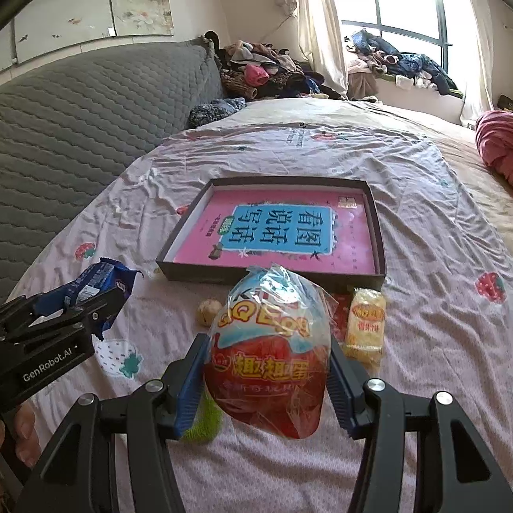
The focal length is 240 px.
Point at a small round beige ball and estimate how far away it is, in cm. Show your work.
Position in the image: (208, 311)
Edge pixels: (200, 323), (215, 299)
Span in pixels = √((215 − 200)² + (323 − 299)²) = 28 px
Actual span ≈ 3.4 cm
Distance = focal length × actual span ÷ span in pixels = 240 × 3.4 ÷ 28 = 29.1 cm
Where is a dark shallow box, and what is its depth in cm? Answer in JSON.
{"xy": [221, 271], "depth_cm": 30.0}
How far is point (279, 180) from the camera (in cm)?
43.3
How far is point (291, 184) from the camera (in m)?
0.433
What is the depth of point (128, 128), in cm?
70.4
